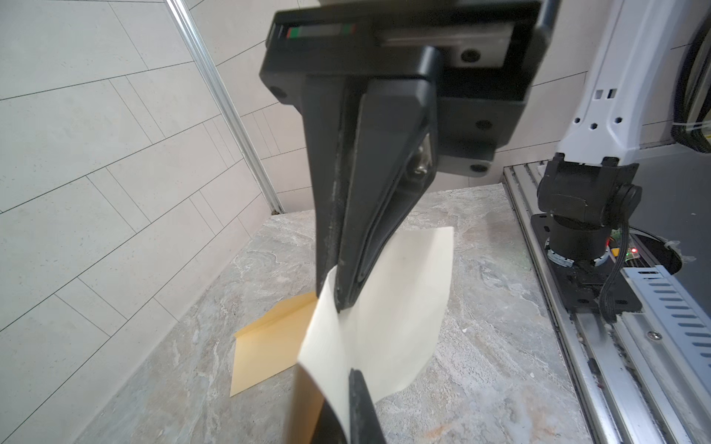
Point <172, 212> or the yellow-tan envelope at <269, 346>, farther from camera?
Point <172, 212>

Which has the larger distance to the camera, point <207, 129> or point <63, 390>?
Point <207, 129>

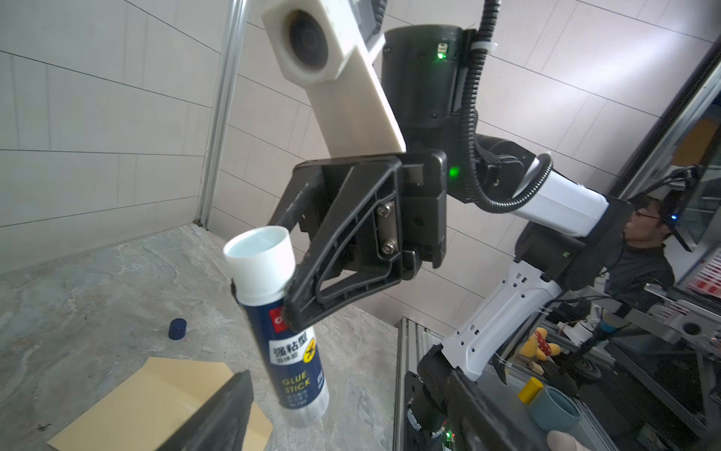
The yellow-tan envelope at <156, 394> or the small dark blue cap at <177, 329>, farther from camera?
The small dark blue cap

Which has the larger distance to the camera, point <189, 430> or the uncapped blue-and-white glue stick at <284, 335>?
The uncapped blue-and-white glue stick at <284, 335>

